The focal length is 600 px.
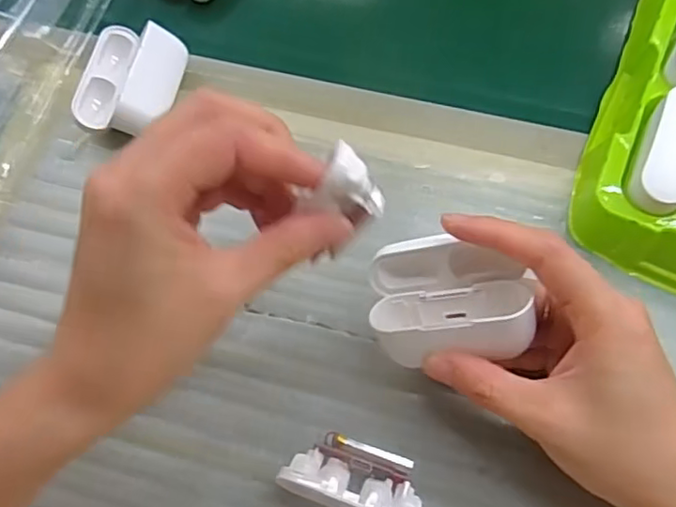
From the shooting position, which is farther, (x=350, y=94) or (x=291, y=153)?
(x=350, y=94)

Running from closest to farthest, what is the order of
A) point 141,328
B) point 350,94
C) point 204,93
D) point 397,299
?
point 141,328
point 204,93
point 397,299
point 350,94

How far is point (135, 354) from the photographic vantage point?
0.613 ft

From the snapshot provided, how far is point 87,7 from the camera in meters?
0.367

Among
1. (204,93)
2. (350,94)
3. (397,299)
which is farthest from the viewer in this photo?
(350,94)

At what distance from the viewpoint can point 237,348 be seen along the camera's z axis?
287 mm

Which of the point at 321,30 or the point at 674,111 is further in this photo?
the point at 321,30

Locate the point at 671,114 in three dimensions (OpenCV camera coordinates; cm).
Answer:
(15.2, -6.3, 27.5)

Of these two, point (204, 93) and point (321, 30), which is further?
point (321, 30)

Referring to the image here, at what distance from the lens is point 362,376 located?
277 mm

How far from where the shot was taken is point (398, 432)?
0.268 m

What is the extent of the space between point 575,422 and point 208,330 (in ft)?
0.441

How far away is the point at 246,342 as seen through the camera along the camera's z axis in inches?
11.34

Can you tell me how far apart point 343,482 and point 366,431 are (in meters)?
0.027

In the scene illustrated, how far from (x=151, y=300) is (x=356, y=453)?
4.59 inches

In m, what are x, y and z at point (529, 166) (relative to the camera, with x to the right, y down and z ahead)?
(0.100, -0.046, 0.317)

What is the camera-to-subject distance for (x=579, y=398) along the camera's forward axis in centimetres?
21.9

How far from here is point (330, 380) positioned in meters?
0.277

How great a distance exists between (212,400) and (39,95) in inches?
8.00

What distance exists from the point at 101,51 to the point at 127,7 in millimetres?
55

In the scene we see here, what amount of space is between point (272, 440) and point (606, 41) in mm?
295

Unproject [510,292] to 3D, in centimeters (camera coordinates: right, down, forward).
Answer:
(7.0, 1.6, 24.6)

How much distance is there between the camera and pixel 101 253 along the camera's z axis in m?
0.183
